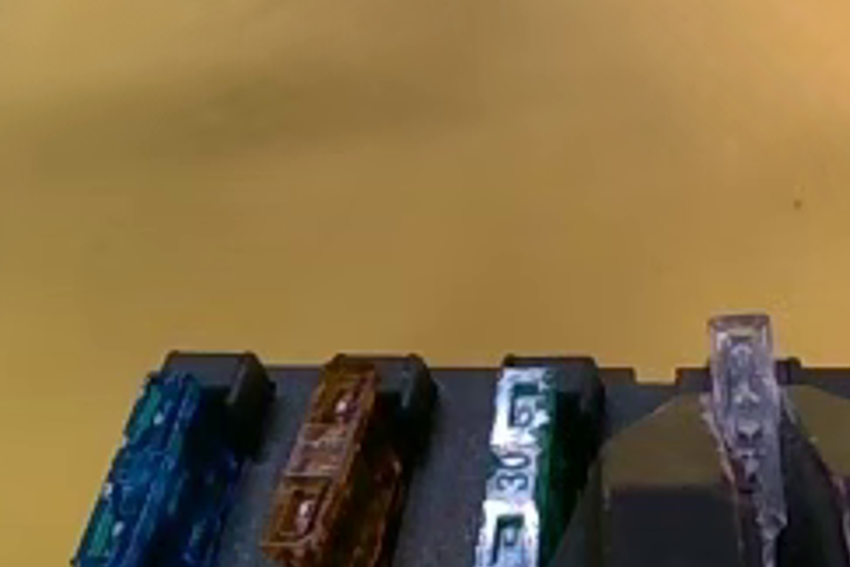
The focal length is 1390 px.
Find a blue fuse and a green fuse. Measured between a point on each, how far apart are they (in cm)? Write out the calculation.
Blue fuse: pixel (162, 498), depth ~ 11.6 cm
Green fuse: pixel (522, 446), depth ~ 11.6 cm
Offset across the image ~ 3.0 cm
Depth offset = 11.6 - 11.6 = 0.0 cm
Distance = sqrt(offset across the image**2 + depth offset**2) = sqrt(3.0**2 + 0.0**2) = 3.0 cm
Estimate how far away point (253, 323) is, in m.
0.17
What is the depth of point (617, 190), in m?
0.18
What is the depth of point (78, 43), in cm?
21.2
